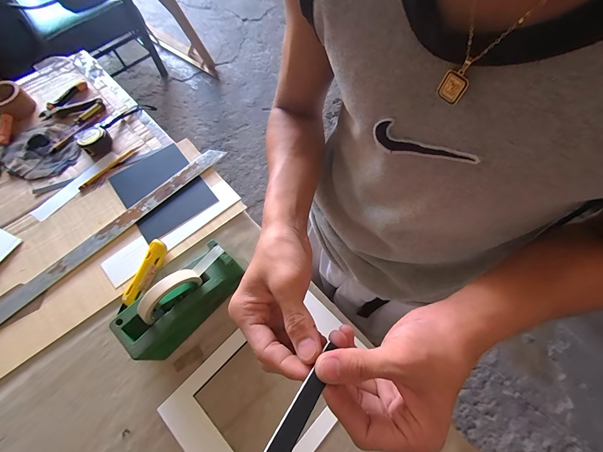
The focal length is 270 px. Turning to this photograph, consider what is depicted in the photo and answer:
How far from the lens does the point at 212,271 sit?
1.520 feet

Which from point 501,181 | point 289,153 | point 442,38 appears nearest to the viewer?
point 442,38

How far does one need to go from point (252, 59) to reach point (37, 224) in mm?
1952

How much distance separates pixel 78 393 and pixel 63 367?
5.5cm

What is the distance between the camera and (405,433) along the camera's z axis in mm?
165

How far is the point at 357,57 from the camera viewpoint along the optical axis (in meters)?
0.19

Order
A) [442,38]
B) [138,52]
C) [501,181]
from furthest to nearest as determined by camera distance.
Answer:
[138,52] → [501,181] → [442,38]

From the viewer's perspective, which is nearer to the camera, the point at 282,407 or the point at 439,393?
the point at 439,393

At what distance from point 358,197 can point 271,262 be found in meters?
0.17

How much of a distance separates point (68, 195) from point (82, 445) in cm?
48.7

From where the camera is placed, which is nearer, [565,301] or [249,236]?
[565,301]

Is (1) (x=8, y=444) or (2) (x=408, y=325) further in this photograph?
(1) (x=8, y=444)

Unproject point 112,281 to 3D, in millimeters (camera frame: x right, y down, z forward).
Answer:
(-362, 107, 520)

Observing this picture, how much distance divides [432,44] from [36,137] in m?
0.91

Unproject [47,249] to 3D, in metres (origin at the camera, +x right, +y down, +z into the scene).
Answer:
(-0.515, 0.048, 0.549)

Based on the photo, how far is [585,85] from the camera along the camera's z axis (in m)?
0.13

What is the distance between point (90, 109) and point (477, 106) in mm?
894

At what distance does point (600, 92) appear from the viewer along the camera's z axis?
0.13 meters

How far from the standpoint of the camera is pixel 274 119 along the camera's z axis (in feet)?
1.17

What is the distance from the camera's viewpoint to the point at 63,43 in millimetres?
1460

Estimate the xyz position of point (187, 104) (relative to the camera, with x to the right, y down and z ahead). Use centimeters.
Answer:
(-78.0, -83.0, 185.2)

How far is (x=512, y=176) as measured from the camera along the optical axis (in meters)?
0.18

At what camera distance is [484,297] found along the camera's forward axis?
0.693 ft
